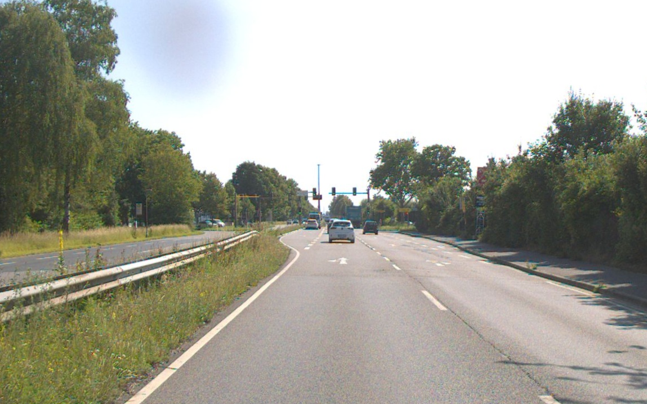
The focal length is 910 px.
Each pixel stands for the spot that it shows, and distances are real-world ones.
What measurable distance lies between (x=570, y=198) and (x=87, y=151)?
115 feet

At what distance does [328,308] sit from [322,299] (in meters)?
1.93

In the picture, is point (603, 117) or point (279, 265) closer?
point (279, 265)

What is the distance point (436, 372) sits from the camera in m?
9.15

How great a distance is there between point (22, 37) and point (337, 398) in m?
51.1

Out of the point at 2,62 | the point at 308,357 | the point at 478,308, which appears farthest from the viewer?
the point at 2,62

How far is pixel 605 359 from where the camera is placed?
10627 millimetres

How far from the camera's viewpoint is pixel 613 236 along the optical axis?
99.7 feet

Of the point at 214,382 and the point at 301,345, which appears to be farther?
the point at 301,345

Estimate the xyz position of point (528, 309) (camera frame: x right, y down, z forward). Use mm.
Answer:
(3767, 1875, 16565)

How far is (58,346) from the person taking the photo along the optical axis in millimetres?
8455

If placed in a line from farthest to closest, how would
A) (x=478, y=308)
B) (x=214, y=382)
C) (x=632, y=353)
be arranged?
(x=478, y=308) → (x=632, y=353) → (x=214, y=382)

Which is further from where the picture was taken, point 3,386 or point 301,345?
point 301,345

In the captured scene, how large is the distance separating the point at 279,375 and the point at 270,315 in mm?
5756

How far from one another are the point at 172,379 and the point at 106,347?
992 millimetres

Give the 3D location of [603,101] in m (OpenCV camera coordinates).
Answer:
(12.30, -4.21, 39.67)

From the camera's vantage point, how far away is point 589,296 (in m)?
19.6

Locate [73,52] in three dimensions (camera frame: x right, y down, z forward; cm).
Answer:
(-1841, -1051, 6788)

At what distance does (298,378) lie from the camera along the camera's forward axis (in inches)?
346

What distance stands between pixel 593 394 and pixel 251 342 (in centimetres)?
476

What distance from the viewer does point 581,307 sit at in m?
17.3

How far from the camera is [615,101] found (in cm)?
4067

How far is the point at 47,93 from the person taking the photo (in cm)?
5531
